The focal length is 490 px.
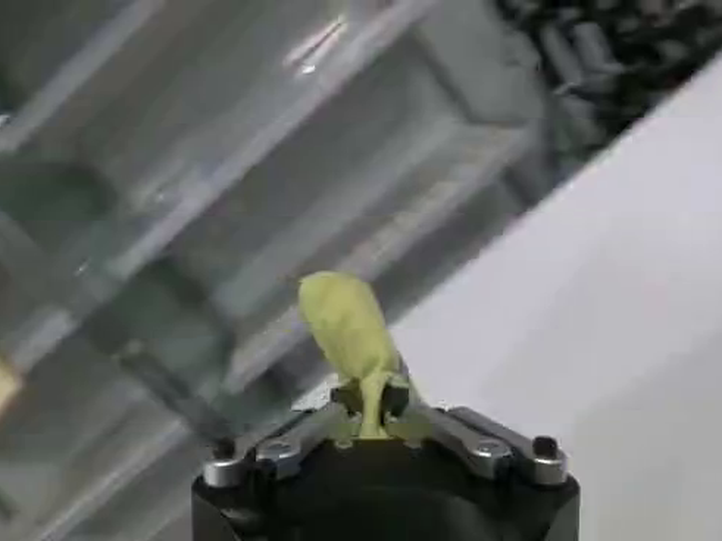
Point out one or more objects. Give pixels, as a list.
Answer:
- T-shirt (352, 346)

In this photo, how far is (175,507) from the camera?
154.9 cm

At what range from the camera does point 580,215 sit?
571 mm

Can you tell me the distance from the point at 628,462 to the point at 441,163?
3.464ft

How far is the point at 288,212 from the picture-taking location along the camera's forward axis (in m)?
1.414

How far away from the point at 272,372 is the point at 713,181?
126.2cm

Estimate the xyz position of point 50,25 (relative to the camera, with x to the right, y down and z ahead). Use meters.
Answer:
(-0.798, -0.629, 1.209)

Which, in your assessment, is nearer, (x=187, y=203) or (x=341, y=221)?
(x=187, y=203)

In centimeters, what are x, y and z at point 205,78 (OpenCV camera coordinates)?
(-42.8, -52.5, 131.2)

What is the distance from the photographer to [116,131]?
1299 millimetres

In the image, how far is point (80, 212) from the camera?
1.243 meters

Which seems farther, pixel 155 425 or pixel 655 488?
pixel 155 425

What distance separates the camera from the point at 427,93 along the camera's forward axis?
1.382 metres

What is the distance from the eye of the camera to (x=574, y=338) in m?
0.428

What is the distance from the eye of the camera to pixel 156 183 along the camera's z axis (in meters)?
1.355

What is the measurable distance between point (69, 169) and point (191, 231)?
350mm

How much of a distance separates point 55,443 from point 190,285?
694 mm

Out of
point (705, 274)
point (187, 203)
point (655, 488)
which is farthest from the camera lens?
point (187, 203)
